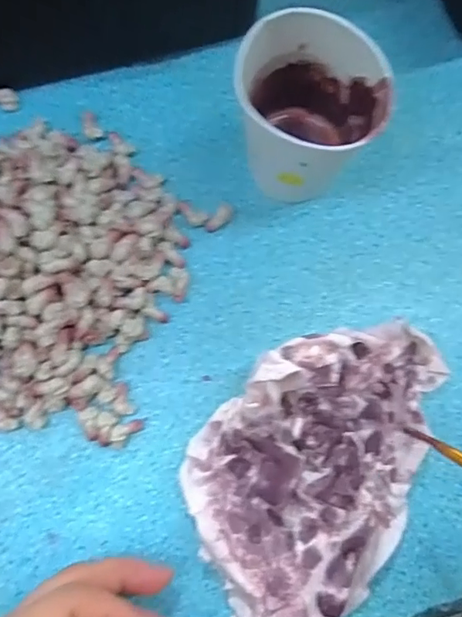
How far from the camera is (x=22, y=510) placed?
0.281 m

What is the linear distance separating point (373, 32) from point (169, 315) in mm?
226

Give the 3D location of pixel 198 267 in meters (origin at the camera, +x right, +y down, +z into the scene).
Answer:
(-0.019, -0.024, 0.310)

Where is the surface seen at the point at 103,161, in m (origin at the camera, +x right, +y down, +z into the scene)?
(-0.074, -0.085, 0.308)

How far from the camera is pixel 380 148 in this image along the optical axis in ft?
1.073

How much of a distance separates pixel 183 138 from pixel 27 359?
161 millimetres

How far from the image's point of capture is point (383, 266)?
311 millimetres

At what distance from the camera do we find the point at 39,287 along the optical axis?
27.7 cm

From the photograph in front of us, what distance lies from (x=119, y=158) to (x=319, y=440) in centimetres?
20.0

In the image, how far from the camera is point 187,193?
0.313m

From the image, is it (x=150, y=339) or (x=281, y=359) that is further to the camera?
(x=150, y=339)

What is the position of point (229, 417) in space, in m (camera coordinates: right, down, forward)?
(-0.001, 0.059, 0.278)

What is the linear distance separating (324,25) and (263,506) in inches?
9.79

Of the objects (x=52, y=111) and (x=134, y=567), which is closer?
(x=134, y=567)

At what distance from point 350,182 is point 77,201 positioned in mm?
163

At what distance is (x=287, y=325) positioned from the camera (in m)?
0.304

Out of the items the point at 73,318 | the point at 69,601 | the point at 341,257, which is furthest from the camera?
the point at 341,257

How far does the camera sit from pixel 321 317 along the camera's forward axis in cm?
30.4

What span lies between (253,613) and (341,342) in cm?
15.1

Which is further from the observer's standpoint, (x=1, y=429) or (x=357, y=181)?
(x=357, y=181)

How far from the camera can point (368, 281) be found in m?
0.309

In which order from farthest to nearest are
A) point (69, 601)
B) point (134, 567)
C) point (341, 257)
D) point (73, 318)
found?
point (341, 257) → point (73, 318) → point (134, 567) → point (69, 601)

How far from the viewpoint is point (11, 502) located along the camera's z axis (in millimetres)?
282
